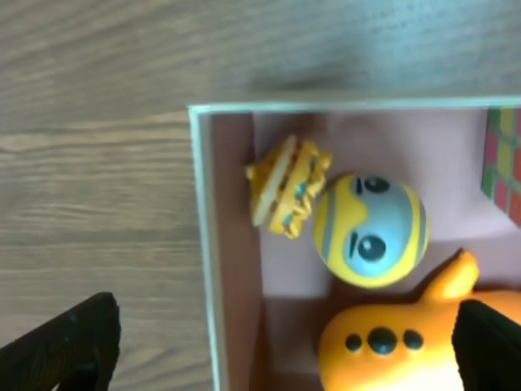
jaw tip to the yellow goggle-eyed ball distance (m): 0.09
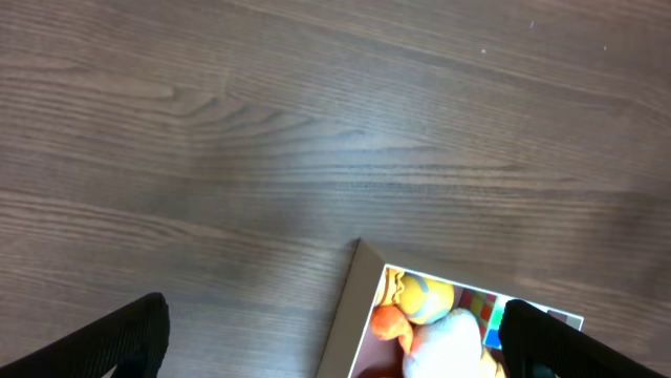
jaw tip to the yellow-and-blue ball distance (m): 0.24
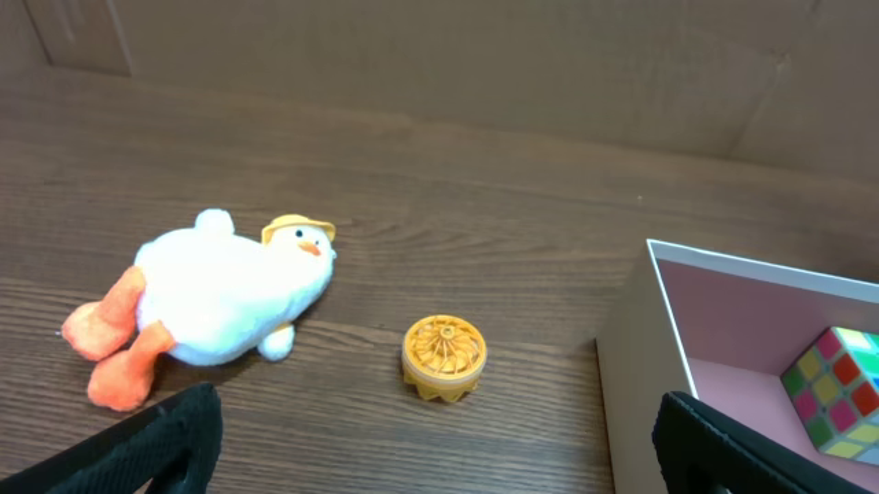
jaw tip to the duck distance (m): 0.19
